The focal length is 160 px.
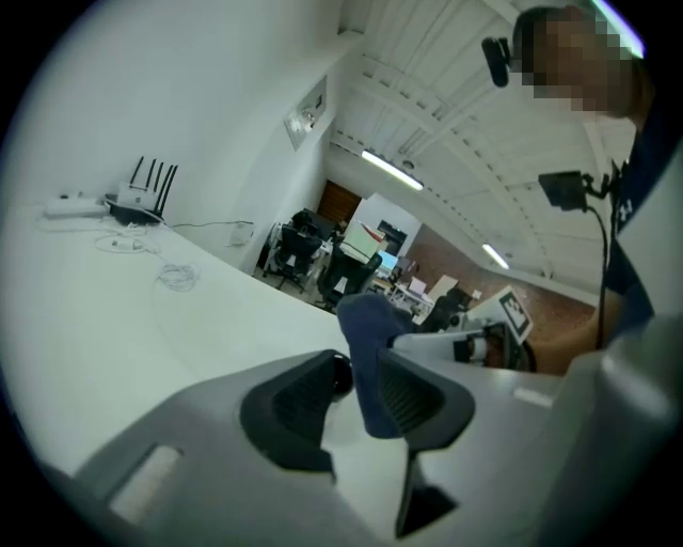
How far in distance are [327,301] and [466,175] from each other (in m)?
2.799

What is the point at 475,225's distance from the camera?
10.582 feet

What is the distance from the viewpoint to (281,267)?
77.82 inches

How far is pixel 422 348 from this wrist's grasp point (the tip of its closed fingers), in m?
0.060

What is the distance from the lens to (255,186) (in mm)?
1008

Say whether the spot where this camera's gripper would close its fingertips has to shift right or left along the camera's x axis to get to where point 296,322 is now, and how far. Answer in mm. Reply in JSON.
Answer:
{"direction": "left", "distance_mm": 146}

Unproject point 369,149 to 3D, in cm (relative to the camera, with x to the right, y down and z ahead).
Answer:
(40.3, -240.7, 270.4)

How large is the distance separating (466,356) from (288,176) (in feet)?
6.140

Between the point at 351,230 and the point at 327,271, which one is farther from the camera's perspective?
the point at 327,271

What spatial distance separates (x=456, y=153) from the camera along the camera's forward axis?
1.495 meters

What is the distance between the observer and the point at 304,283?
2.508m

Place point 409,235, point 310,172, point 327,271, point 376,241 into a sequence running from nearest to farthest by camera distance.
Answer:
point 376,241 < point 327,271 < point 310,172 < point 409,235

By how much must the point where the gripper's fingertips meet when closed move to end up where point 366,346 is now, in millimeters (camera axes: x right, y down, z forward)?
(7, 11, 21)

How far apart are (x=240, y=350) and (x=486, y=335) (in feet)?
1.141

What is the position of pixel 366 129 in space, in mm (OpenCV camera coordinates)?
(292, -2388, 2188)

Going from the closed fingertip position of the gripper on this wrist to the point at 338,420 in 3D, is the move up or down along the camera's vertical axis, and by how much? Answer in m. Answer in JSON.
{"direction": "down", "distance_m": 0.175}

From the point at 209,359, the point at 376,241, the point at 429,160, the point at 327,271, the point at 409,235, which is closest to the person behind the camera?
the point at 209,359

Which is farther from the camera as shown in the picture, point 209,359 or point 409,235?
point 409,235

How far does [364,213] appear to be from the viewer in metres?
4.404

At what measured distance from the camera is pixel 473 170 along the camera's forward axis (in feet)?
5.169

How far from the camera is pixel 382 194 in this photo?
3494 mm

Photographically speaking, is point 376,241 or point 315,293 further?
point 315,293

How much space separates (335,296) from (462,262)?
5.305 metres

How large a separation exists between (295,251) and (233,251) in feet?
2.677

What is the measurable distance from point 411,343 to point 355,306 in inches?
2.44

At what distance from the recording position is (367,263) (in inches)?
59.76

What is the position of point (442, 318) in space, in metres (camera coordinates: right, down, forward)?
(1.031, 0.524, 1.606)
